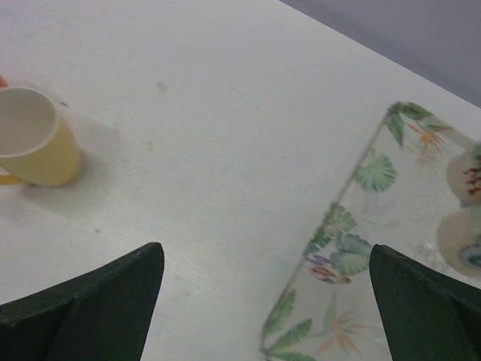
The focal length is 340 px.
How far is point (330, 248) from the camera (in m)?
0.443
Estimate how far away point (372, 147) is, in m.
0.509
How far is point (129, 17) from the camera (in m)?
0.511
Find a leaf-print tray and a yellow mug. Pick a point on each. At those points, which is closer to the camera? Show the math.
Leaf-print tray: pixel (323, 341), depth ≈ 40.4 cm
Yellow mug: pixel (39, 151), depth ≈ 32.7 cm
Compare the depths: 32.7 < 40.4
Closer: yellow mug
